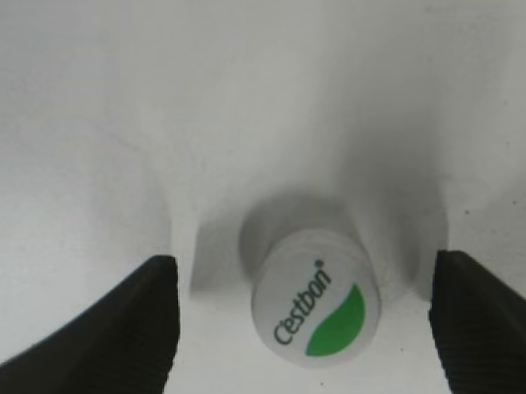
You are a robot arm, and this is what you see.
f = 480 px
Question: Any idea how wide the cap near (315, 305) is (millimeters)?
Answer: 28 millimeters

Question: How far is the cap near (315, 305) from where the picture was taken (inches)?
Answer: 4.2 inches

